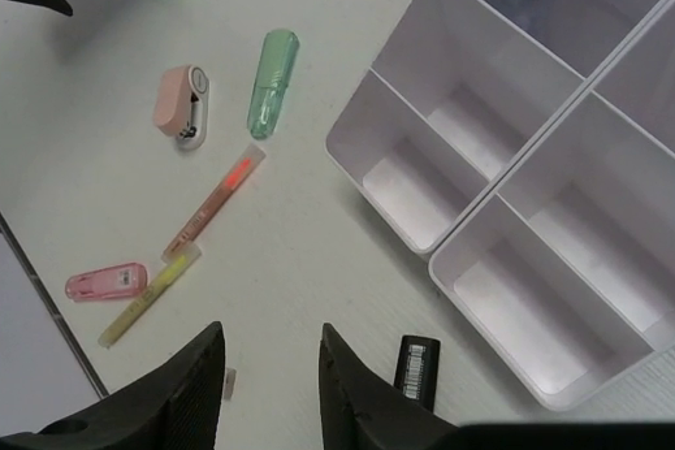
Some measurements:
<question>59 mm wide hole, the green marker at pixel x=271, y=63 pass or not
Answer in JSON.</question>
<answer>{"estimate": true}</answer>
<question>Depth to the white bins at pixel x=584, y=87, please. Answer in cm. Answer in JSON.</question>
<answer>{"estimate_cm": 20.4}</answer>
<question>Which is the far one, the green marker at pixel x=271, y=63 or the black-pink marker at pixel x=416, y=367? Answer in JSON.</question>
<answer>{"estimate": "green marker"}</answer>
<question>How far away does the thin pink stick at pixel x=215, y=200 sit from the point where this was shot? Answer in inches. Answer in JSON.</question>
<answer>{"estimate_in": 15.8}</answer>
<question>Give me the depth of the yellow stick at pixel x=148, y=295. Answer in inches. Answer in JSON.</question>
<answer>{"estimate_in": 16.3}</answer>
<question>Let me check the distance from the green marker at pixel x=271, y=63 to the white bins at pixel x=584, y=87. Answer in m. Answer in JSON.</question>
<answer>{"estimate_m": 0.251}</answer>
